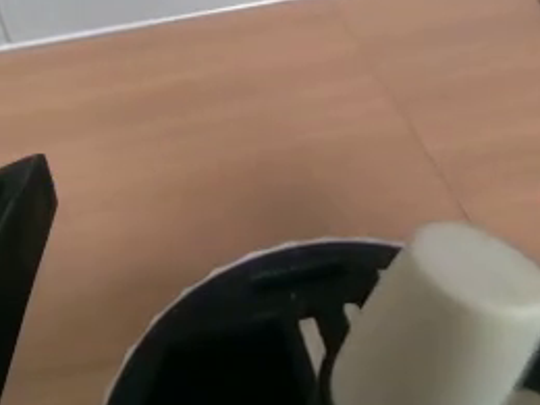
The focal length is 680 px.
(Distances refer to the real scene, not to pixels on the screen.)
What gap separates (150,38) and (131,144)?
0.146 metres

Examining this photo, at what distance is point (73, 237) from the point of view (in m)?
0.478

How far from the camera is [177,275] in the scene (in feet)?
1.500

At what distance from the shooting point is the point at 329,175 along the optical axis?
0.526 m

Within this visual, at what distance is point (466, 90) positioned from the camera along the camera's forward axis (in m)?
0.602

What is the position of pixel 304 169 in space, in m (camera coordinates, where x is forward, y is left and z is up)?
(0.528, -0.026, 0.026)

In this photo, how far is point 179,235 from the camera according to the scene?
0.481 meters

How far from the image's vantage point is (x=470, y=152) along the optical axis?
55.0cm

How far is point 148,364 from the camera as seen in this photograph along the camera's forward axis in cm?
19.2

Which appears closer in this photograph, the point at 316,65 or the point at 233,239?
the point at 233,239

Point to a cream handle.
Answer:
(445, 354)

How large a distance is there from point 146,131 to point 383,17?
0.277 metres

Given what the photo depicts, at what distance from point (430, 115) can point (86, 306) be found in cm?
32.5

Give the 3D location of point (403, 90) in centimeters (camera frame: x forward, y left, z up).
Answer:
(60.0, -11.7, 9.9)

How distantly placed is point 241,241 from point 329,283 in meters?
0.267

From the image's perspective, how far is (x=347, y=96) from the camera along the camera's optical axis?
1.941ft

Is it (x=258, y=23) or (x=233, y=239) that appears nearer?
(x=233, y=239)
